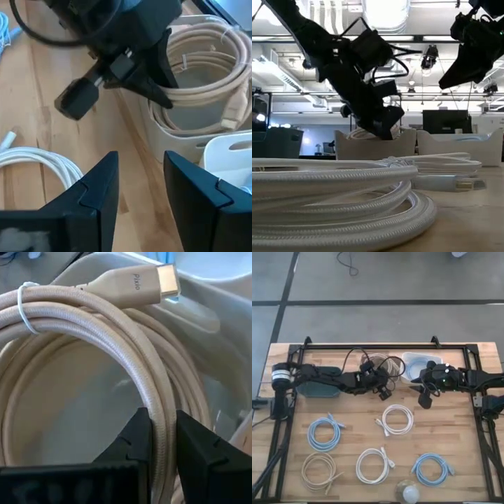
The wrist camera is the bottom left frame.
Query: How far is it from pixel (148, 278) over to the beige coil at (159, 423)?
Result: Measured in 3D, the distance from pixel (148, 278) to the beige coil at (159, 423) is 7 cm.
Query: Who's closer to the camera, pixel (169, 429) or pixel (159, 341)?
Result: Depth-wise, of pixel (169, 429) and pixel (159, 341), the nearer is pixel (169, 429).
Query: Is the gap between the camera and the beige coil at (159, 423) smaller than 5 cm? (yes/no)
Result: no
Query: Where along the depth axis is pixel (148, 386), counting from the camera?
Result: Pixel (148, 386) has a depth from the camera of 9 cm.
